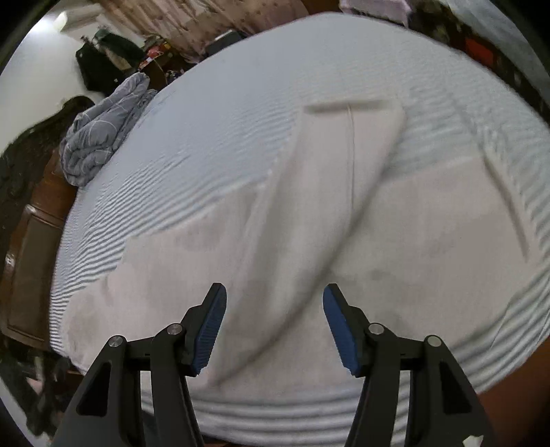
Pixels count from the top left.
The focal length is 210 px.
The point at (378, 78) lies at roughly 252 millimetres from the camera.
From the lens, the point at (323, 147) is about 234 millimetres away.
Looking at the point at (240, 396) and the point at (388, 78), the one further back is the point at (388, 78).
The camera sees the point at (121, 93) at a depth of 816 millimetres.
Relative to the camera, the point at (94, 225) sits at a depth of 485 millimetres.
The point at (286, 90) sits 327 millimetres from the camera.
